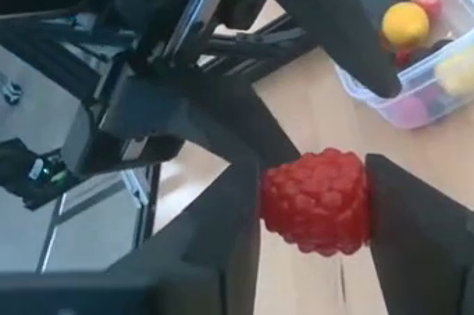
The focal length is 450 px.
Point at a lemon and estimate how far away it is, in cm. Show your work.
Position in the image: (406, 20)
Edges: (382, 24), (428, 24)
Apparent size = 428 - 382 = 46 px
True size ≈ 4.3 cm
Distance from the camera = focal length · true size / apparent size = 450 · 4.3 / 46 = 42.1 cm
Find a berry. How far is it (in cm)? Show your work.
Position in the image: (316, 190)
Edges: (315, 154), (315, 250)
Apparent size = 250 - 154 = 96 px
True size ≈ 1.9 cm
Distance from the camera = focal length · true size / apparent size = 450 · 1.9 / 96 = 8.9 cm
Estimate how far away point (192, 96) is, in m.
0.168
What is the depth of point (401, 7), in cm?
44.2
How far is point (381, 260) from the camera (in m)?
0.092
